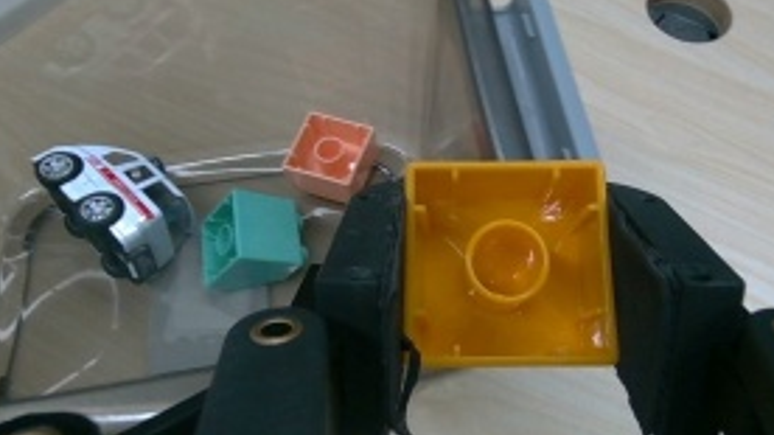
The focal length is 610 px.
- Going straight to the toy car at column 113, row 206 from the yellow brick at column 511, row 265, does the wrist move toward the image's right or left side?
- left
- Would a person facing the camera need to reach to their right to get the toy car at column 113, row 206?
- yes
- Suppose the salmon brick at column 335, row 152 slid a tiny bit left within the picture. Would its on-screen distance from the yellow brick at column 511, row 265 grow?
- yes
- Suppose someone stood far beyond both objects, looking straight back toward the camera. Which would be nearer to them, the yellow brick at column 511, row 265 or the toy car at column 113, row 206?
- the toy car
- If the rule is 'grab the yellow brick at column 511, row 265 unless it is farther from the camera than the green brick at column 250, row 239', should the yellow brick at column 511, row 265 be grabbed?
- yes
